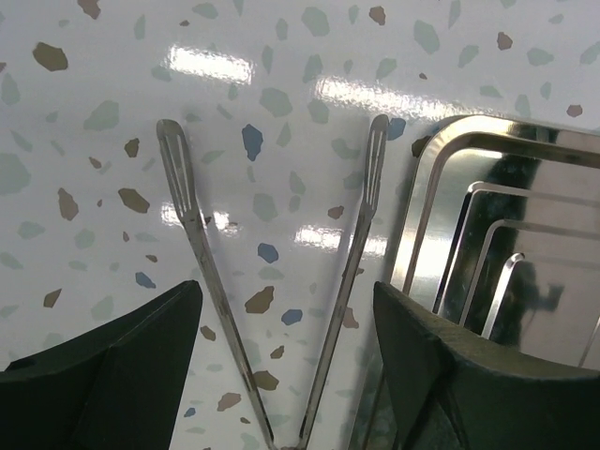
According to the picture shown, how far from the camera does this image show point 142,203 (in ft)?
0.764

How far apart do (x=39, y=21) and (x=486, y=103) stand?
0.264 m

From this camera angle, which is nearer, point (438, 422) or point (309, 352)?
point (438, 422)

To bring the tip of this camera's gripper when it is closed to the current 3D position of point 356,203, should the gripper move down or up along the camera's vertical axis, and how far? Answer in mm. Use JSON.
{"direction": "up", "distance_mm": 40}

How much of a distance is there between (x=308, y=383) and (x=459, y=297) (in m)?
0.130

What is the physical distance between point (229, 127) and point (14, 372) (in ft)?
0.592

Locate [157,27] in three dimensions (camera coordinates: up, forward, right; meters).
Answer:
(0.114, 0.205, -0.084)

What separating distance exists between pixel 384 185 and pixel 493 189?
2.90 inches

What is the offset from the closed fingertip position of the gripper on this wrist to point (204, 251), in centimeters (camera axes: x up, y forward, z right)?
(0.9, 9.4, -5.9)

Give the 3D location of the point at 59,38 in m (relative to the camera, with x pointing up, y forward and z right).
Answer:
(0.107, 0.204, -0.139)

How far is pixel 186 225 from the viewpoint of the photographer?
0.238 m

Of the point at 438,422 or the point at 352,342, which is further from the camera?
the point at 352,342

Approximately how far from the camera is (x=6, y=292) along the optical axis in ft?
0.805

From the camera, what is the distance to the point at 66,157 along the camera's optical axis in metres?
0.223

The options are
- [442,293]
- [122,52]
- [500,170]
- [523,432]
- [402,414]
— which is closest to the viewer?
[523,432]

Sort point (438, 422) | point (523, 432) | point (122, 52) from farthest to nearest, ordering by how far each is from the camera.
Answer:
point (122, 52)
point (438, 422)
point (523, 432)

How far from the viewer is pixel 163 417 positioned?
10.8 cm

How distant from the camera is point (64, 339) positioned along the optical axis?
10.14 inches

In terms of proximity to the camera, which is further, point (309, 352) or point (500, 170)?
point (309, 352)

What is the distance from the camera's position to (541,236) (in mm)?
253

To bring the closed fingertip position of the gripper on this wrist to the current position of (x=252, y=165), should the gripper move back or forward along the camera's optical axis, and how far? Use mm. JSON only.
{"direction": "forward", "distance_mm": 82}

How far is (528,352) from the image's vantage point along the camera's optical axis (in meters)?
0.280

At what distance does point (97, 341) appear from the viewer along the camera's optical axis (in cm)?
8.5

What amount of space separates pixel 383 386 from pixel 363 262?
0.103m

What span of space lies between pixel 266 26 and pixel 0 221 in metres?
0.207

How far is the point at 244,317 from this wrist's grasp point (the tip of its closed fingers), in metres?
0.123

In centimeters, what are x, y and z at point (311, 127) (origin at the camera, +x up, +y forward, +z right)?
(6.2, 22.5, 0.3)
